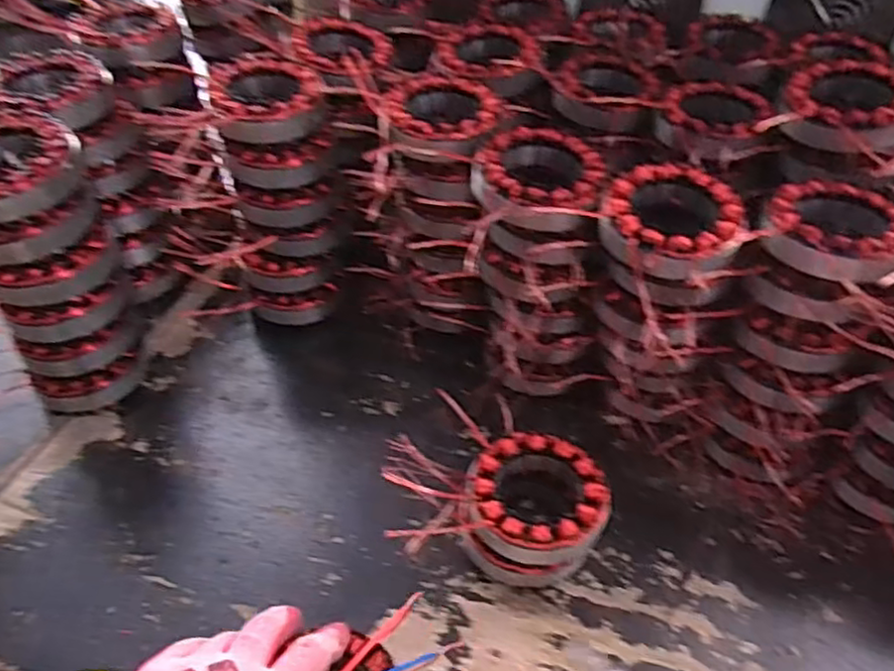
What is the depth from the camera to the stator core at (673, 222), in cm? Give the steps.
Opposite edges: (599, 221), (747, 221)
Physical span across the view ≈ 9.4 cm
Span in pixels = 747 − 599 = 148 px
Focal length ≈ 680 px
Distance from the camera = focal length × physical span / span in pixels = 680 × 9.4 / 148 = 43.2 cm
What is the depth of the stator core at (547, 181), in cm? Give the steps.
Opposite edges: (471, 178), (607, 178)
Physical span across the view ≈ 9.1 cm
Span in pixels = 607 − 471 = 136 px
Distance from the camera = focal length × physical span / span in pixels = 680 × 9.1 / 136 = 45.5 cm
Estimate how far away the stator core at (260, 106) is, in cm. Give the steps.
Opposite edges: (209, 100), (325, 100)
Physical span across the view ≈ 8.7 cm
Span in pixels = 325 − 209 = 116 px
Distance from the camera = focal length × physical span / span in pixels = 680 × 8.7 / 116 = 51.0 cm
